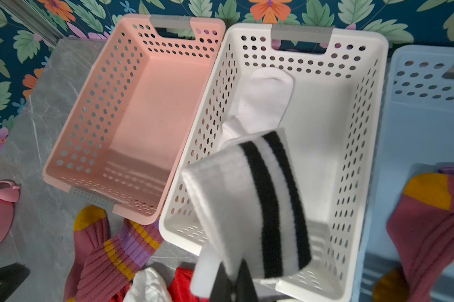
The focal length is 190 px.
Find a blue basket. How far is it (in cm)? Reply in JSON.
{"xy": [433, 133], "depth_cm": 26.2}
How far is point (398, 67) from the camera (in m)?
0.23
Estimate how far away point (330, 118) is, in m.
0.29
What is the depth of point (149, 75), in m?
0.39
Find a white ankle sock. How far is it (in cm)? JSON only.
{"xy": [267, 90], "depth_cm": 32.2}
